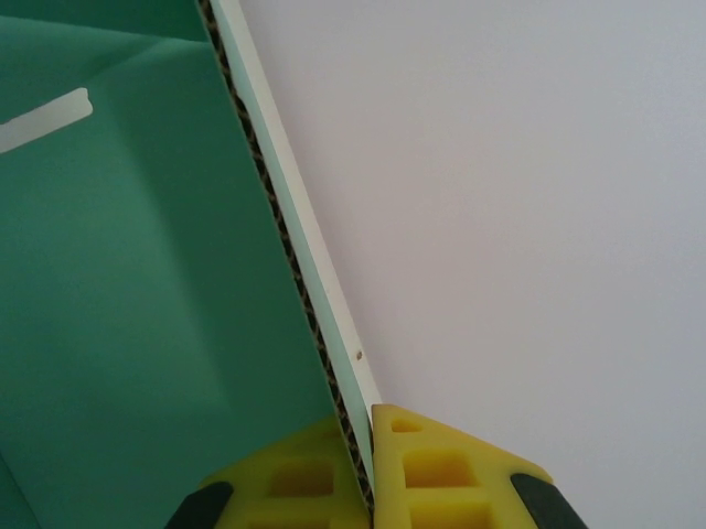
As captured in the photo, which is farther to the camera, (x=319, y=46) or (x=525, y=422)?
(x=525, y=422)

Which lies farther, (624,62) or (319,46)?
(319,46)

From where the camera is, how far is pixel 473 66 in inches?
12.85

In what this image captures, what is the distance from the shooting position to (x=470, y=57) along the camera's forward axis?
12.82 inches

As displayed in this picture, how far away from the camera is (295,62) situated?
35.7cm

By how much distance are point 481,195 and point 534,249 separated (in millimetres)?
62

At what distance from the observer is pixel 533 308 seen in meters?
0.361

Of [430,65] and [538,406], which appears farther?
[538,406]

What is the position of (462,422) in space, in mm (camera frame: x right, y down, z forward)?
(101, 149, 402)

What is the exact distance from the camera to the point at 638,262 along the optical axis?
0.334m

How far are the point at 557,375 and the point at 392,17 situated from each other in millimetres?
325

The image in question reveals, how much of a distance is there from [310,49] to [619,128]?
24.6cm

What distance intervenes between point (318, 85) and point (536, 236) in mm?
218

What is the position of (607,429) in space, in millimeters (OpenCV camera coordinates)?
(220, 144, 372)

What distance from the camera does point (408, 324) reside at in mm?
391

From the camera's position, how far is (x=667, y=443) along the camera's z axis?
362mm

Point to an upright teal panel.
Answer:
[134,277]

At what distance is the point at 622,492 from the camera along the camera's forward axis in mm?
383
